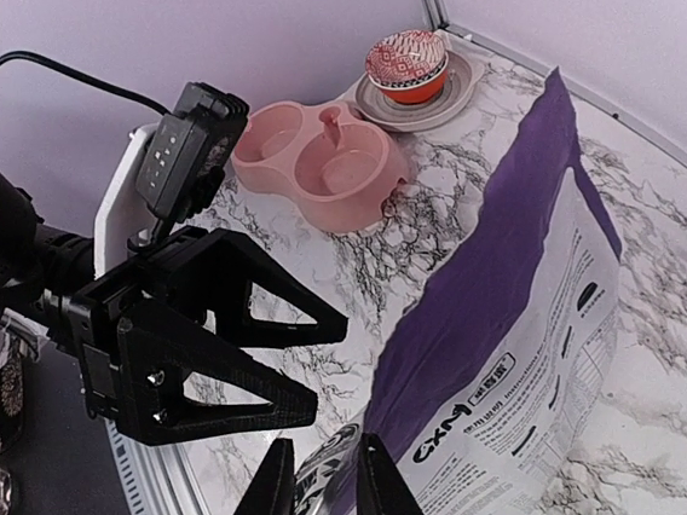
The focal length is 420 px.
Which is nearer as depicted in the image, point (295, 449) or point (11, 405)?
point (295, 449)

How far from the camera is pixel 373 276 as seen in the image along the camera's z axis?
1.583 feet

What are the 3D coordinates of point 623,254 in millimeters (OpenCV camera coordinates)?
(302, -1, 380)

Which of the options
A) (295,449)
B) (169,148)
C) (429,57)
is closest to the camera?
(169,148)

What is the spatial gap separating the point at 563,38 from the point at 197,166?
574mm

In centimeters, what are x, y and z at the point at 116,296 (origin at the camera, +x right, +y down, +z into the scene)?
(-9.2, 1.7, 15.2)

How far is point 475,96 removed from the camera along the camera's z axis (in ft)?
1.84

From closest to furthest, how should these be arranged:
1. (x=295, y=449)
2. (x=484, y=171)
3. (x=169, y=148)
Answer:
(x=169, y=148)
(x=295, y=449)
(x=484, y=171)

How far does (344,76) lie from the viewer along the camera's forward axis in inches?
27.87

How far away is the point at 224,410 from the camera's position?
6.36 inches

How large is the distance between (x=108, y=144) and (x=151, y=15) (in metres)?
0.21

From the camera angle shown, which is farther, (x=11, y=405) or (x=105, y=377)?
(x=11, y=405)

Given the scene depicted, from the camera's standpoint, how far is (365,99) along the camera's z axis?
24.16 inches

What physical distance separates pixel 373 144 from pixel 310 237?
0.493ft

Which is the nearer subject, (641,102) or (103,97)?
(641,102)

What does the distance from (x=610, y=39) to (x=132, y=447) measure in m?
0.83

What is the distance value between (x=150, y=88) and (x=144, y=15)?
116mm

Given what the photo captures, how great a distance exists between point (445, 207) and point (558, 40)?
1.045 feet

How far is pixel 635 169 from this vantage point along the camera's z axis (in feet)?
1.37

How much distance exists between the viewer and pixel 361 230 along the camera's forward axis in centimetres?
52.0

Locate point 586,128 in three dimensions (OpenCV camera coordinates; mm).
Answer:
(322, -166, 468)

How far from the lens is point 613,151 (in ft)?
1.44

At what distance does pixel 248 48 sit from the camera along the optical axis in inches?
23.04
